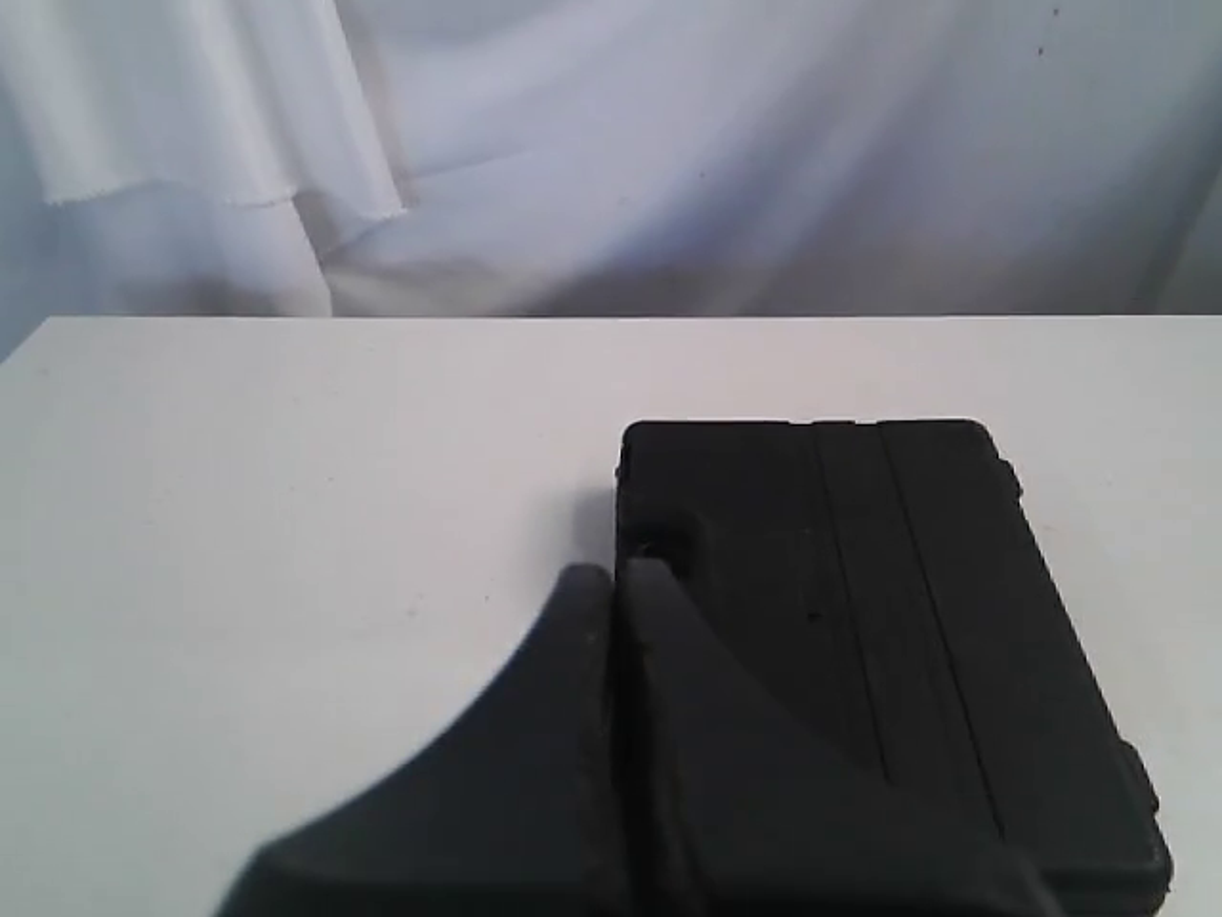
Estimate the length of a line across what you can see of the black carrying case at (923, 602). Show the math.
Actual span ≈ 27.6 cm
Endpoints: (718, 423), (1156, 805)
Span in pixels = sqrt((1156 - 718)^2 + (805 - 423)^2) = 581 px
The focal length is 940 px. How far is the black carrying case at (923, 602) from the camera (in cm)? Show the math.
Depth = focal length * actual span / span in pixels = 940 * 27.6 / 581 = 44.7 cm
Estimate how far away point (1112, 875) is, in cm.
34.4
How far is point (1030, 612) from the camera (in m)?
0.434
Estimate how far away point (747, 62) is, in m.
0.761
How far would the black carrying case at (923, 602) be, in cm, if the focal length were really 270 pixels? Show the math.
Depth = focal length * actual span / span in pixels = 270 * 27.6 / 581 = 12.8 cm
